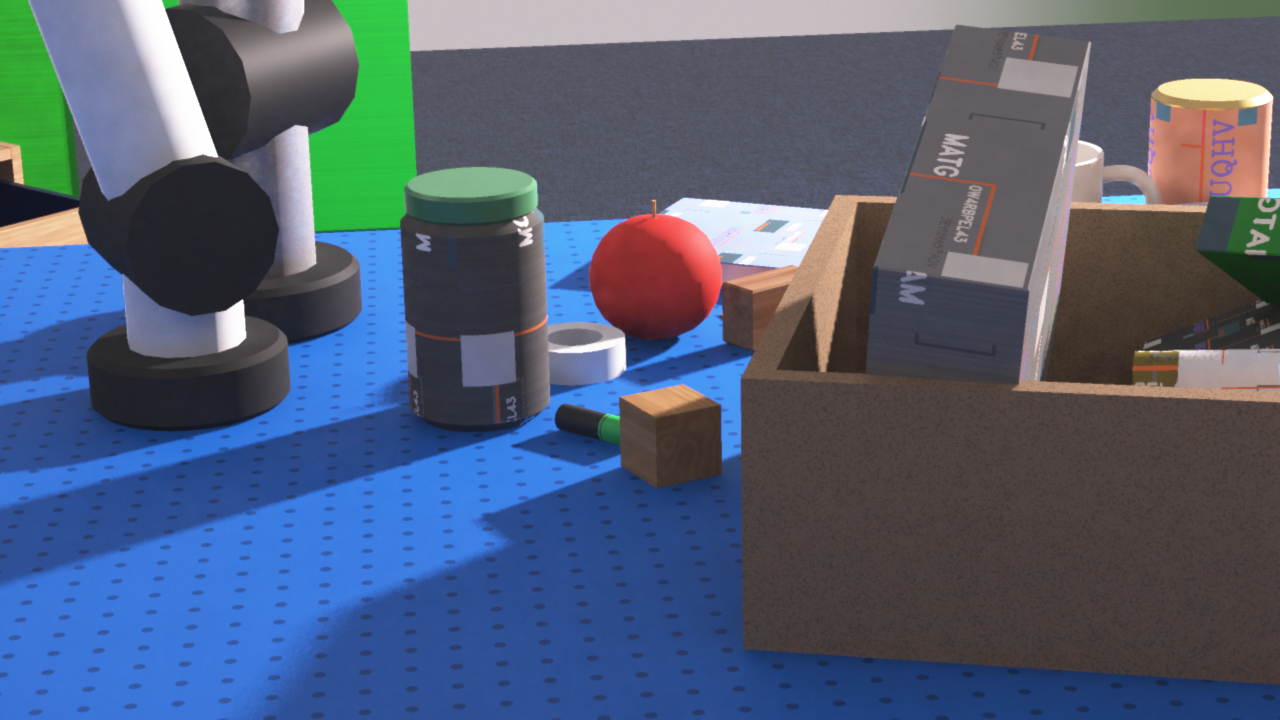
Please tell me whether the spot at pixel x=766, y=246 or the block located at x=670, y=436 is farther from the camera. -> spot at pixel x=766, y=246
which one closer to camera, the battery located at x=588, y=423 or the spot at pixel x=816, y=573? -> spot at pixel x=816, y=573
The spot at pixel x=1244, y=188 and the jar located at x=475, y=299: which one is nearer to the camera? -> jar located at x=475, y=299
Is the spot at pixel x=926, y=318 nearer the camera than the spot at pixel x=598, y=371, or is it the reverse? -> spot at pixel x=926, y=318
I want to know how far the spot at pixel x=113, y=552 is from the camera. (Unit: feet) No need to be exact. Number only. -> 4
